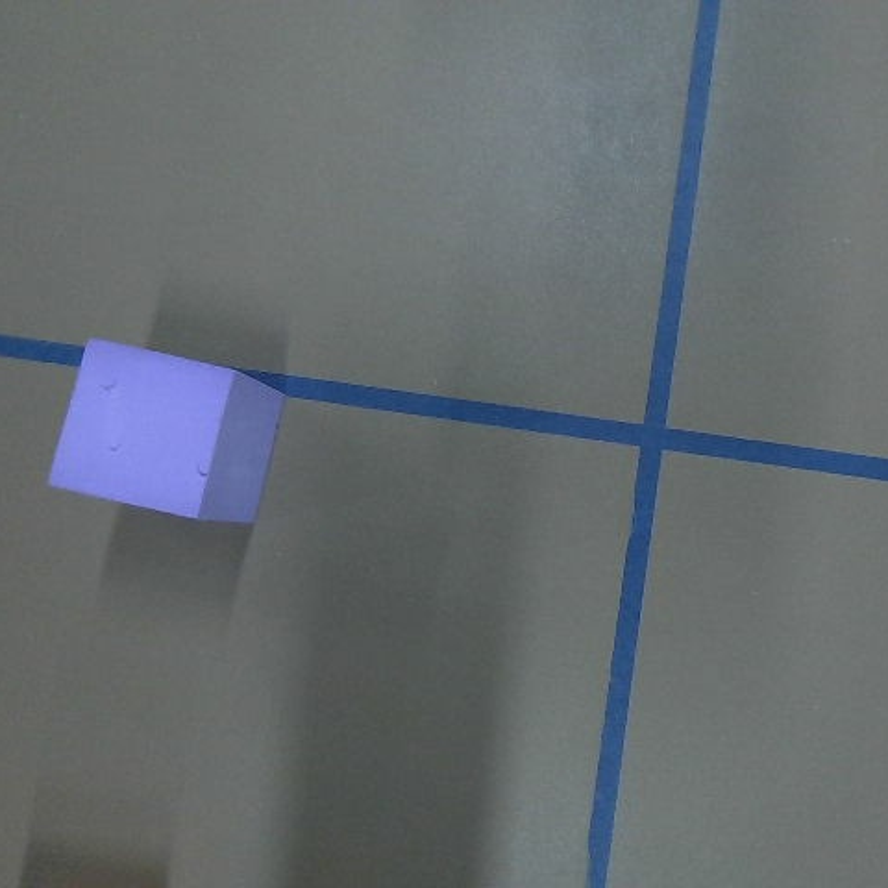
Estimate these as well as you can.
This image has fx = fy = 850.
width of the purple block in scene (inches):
3.2
